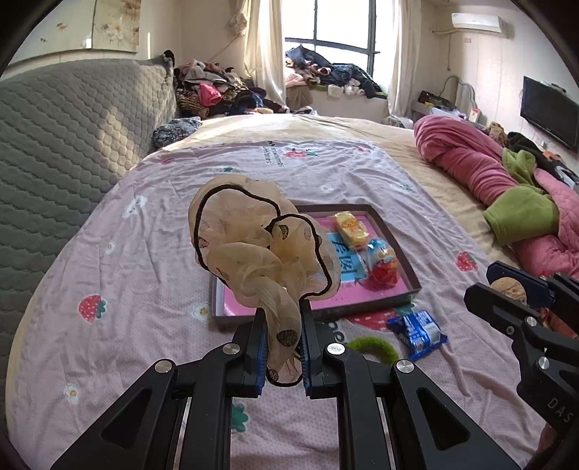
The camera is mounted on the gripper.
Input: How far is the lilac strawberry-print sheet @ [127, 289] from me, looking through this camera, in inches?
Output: Depth: 11.8in.
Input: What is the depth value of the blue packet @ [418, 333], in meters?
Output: It's roughly 0.241m from the lens.
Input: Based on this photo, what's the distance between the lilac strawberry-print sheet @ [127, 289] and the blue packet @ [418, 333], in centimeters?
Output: About 44.6cm, straight-line.
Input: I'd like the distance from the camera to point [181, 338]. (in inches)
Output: Point [181, 338] sits about 10.1in away.
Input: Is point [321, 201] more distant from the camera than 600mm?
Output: No
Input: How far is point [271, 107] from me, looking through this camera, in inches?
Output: Somewhere near 71.9in.
